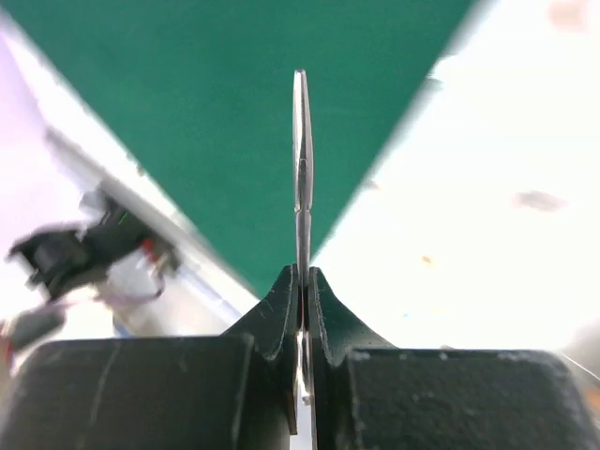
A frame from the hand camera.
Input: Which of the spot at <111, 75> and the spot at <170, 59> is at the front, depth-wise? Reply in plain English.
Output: Of the spot at <111, 75> and the spot at <170, 59>, the lower depth value goes to the spot at <170, 59>.
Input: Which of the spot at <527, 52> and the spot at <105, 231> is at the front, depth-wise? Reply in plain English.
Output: Of the spot at <527, 52> and the spot at <105, 231>, the lower depth value goes to the spot at <527, 52>.
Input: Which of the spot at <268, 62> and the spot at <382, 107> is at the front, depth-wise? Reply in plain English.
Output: Of the spot at <268, 62> and the spot at <382, 107>, the lower depth value goes to the spot at <382, 107>.
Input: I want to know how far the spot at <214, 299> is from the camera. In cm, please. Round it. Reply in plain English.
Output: Seen from the camera, the spot at <214, 299> lies at a depth of 49 cm.
